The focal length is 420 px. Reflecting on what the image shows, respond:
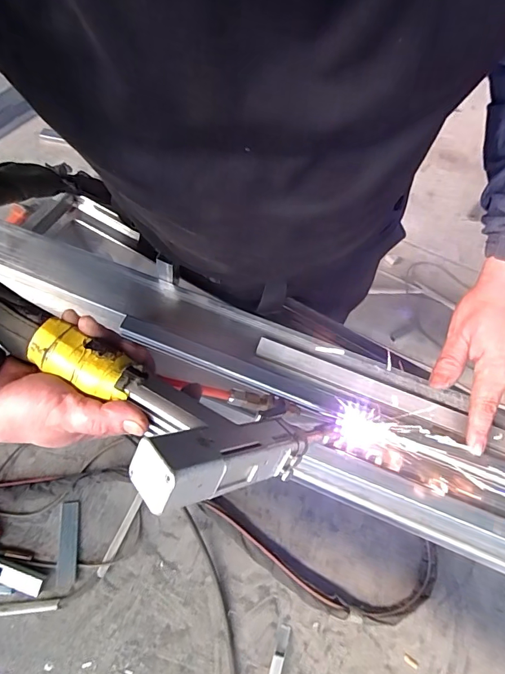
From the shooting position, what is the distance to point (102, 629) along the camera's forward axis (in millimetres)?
1074

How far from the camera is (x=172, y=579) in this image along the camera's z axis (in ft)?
3.701

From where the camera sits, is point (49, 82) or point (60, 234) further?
point (60, 234)

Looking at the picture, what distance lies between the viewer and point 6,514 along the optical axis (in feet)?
3.796

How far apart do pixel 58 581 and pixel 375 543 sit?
85.3 cm

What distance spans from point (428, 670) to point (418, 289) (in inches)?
43.43

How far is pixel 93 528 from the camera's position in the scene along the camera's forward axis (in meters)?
1.168

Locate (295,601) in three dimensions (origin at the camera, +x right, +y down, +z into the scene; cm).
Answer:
(10.8, 68.4, 113.2)

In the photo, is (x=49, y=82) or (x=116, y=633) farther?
(x=116, y=633)

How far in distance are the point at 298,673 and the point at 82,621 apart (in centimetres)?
55.2

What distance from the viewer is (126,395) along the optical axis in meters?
0.306

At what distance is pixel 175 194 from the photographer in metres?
0.293

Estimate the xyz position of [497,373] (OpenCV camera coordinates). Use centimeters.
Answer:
(23.3, 3.3, 41.9)

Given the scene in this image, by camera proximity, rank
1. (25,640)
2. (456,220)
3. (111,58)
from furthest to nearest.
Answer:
(456,220), (25,640), (111,58)

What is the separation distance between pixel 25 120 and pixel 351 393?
1.978 meters

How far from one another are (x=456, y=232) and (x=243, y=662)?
1575 millimetres

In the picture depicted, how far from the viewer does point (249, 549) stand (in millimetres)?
1165

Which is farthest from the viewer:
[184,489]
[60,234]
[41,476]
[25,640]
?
[41,476]

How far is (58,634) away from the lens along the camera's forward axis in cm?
106.2

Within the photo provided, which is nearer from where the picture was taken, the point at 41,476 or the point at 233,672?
the point at 233,672

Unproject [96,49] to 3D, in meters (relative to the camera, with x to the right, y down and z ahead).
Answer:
(-0.081, -0.148, 0.207)

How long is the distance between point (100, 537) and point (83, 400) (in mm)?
1040

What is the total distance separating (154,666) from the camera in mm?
1052
